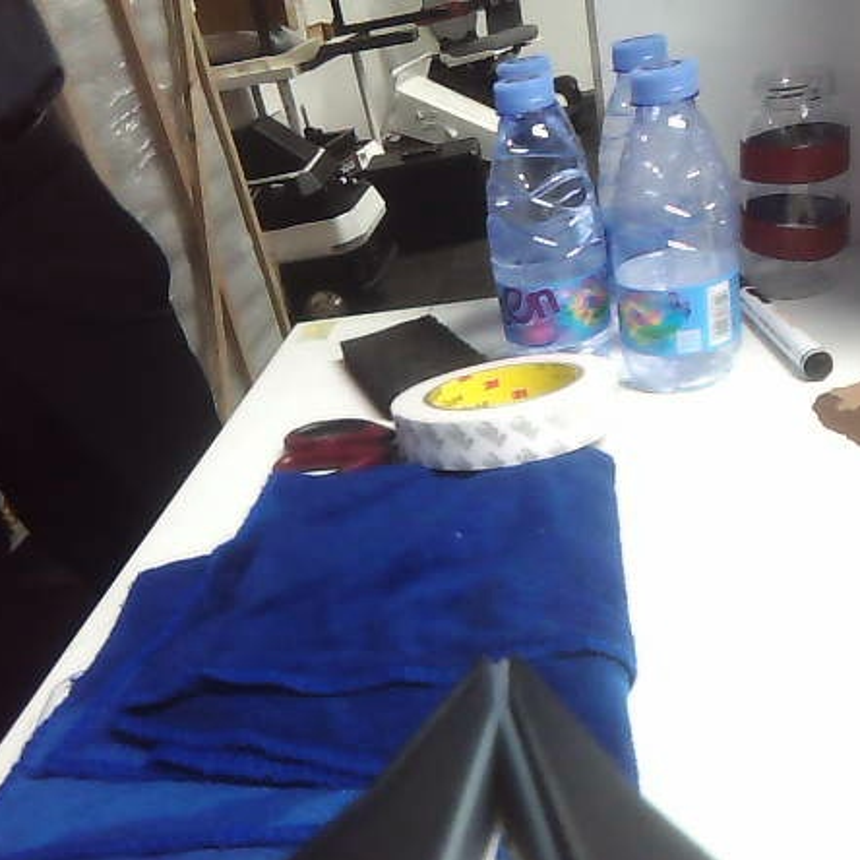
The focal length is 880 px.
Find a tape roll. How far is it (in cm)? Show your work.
Location: (527, 407)
Edges: (398, 433), (613, 392)
Size in the image = √((613 - 398)² + (433 - 392)²) = 219 px
Actual size ≈ 10.9 cm
Depth = focal length × actual size / size in the image = 880 × 10.9 / 219 = 43.8 cm
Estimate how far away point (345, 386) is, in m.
0.576
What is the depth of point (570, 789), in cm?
7.2
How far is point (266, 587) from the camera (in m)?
0.372
